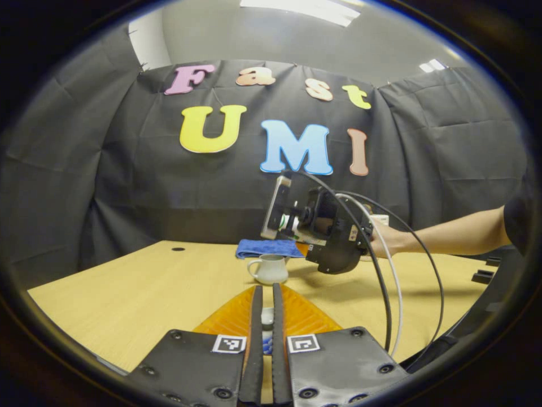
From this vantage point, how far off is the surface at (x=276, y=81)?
890 mm.
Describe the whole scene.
A light wooden table stands in front of black cloth, which has colorful letters spelling "Fast UMI" on it. A white vessel with a handle and a folded blue cloth are on the table. A person's arm reaches in from the right, holding a black device with cables.
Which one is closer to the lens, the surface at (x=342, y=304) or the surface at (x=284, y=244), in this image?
The surface at (x=342, y=304).
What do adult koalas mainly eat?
Eucalyptus leaves
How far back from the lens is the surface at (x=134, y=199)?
711 mm.
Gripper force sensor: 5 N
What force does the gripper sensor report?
The gripper force sensor reports 5 N.
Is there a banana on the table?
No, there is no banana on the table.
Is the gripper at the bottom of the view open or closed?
Nearly closed, with a narrow gap
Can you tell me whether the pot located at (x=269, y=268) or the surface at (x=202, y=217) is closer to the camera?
The pot located at (x=269, y=268).
